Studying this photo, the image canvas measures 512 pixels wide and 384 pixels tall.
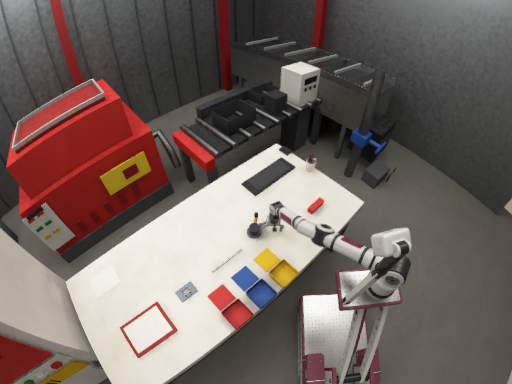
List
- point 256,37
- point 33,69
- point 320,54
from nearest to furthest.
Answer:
point 33,69
point 320,54
point 256,37

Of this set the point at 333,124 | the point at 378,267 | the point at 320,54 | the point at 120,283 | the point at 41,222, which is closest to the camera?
the point at 378,267

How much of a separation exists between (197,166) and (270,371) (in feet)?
8.163

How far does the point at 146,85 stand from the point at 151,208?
2142 mm

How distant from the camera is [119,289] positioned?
50.66 inches

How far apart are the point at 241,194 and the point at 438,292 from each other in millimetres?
2276

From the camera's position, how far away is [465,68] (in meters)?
2.023

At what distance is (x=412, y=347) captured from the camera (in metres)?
1.583

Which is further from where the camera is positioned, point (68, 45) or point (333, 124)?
point (333, 124)

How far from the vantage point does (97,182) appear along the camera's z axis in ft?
6.478

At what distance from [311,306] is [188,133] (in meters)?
1.942

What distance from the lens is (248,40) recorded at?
4.221 meters

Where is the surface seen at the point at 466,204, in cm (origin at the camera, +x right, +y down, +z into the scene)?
(311.3, 18.5, 265.4)

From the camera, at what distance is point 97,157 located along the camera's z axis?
189.2 cm

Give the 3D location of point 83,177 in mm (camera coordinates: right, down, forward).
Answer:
(-1571, -132, 1831)

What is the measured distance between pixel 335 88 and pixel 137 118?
2246mm

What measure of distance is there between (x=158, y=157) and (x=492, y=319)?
13.835 feet

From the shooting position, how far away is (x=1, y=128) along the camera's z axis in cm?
194.3

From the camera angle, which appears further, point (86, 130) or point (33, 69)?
point (33, 69)

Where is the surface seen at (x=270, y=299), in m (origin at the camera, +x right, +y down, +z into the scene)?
(0.080, 0.591, 1.250)

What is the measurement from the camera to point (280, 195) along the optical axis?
70.75 inches

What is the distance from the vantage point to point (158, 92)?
3.653m

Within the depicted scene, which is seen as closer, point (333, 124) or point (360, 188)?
point (360, 188)
